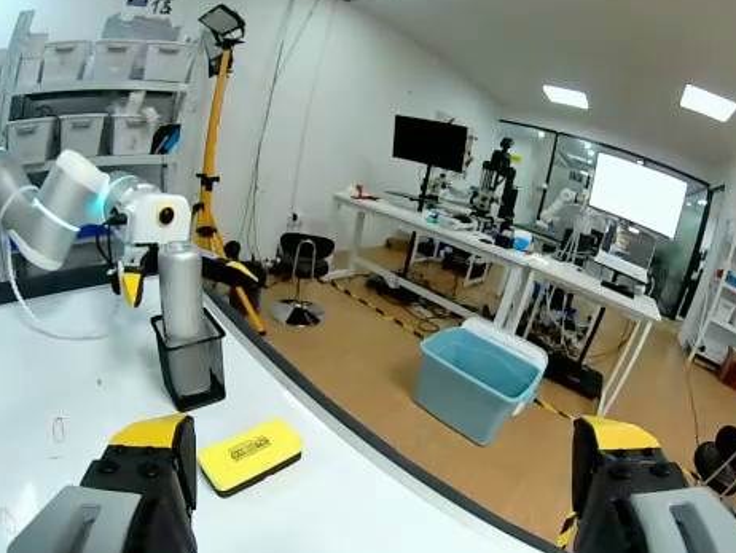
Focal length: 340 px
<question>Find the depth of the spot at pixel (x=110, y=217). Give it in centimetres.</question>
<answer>34.3 centimetres, roughly.</answer>
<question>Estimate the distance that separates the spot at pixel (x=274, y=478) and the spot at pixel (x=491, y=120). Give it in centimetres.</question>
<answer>Best guess: 604.7 centimetres.</answer>
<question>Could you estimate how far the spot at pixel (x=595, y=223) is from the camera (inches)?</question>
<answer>Around 90.2 inches.</answer>
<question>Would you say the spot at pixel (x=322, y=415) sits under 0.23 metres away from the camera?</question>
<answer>no</answer>
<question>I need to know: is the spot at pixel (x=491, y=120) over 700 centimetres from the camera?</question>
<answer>no</answer>
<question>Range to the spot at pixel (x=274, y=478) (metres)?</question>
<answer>Roughly 0.292 metres from the viewpoint.</answer>
